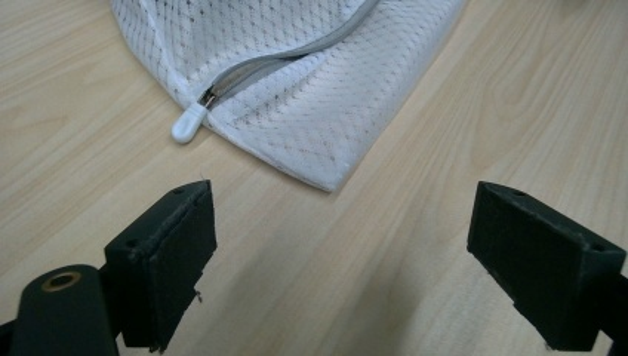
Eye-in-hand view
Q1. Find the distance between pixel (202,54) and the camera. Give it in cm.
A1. 16.7 centimetres.

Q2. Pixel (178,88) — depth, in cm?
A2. 15.7 centimetres.

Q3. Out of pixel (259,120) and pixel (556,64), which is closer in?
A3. Pixel (259,120).

